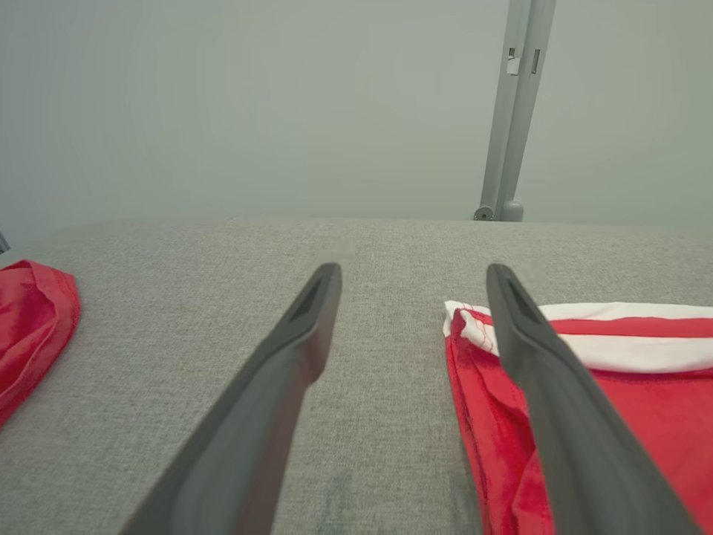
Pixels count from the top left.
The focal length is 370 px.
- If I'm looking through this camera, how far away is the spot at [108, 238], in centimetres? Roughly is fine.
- 36 cm
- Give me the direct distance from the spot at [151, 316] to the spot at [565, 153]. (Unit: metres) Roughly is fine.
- 0.64 m
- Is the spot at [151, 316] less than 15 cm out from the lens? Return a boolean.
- False
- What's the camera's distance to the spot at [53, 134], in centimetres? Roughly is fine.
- 65 cm
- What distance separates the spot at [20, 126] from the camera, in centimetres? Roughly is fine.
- 65 cm
